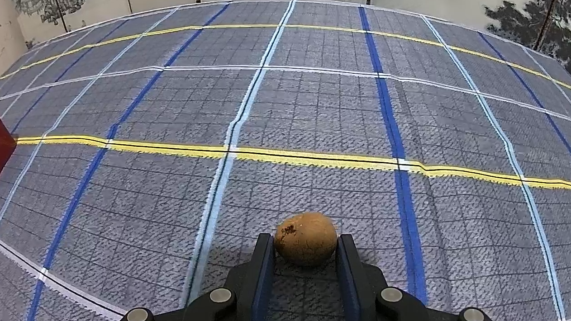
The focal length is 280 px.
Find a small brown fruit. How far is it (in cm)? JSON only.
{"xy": [306, 237], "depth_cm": 10.9}
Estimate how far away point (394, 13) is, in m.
0.364
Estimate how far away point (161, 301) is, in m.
0.109
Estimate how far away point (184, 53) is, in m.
0.265
